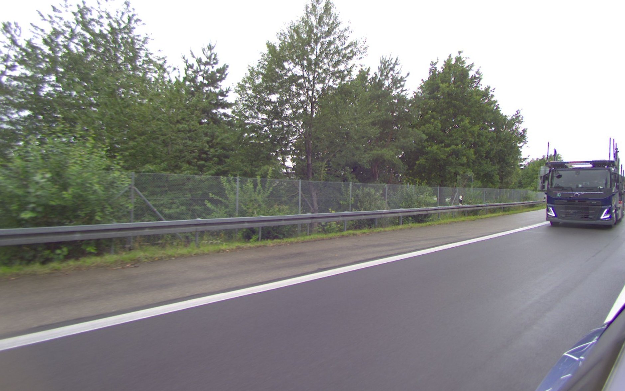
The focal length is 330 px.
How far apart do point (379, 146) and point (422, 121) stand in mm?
8444

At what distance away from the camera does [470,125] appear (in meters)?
28.2

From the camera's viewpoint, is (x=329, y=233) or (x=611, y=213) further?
(x=611, y=213)

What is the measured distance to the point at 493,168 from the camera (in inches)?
1231

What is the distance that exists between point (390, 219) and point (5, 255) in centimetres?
1399

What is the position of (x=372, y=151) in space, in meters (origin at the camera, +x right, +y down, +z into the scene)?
(3.53, -2.50, 19.52)

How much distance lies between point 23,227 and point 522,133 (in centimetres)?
4071

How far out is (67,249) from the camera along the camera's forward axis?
713 cm

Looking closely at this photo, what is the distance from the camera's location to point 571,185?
50.3ft

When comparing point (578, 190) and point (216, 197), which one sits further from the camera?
point (578, 190)

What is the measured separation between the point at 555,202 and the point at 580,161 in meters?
2.05

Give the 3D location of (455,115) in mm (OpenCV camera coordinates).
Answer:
(12956, -7010, 29963)

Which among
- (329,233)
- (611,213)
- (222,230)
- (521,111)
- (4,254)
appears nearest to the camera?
(4,254)

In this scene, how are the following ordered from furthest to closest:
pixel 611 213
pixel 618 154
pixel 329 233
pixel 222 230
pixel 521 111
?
pixel 521 111, pixel 618 154, pixel 611 213, pixel 329 233, pixel 222 230

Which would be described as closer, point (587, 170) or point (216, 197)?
point (216, 197)

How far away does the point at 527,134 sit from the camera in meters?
35.0

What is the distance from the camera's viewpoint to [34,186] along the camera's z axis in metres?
6.12

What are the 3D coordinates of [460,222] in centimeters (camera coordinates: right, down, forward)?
(788, 136, 1764)

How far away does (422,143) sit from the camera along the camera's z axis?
27.0 m

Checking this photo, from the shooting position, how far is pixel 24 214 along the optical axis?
581 cm

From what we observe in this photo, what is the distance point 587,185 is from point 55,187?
19418 mm

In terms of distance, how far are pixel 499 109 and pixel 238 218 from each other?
96.1 feet

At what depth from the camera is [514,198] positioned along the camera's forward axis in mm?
30044
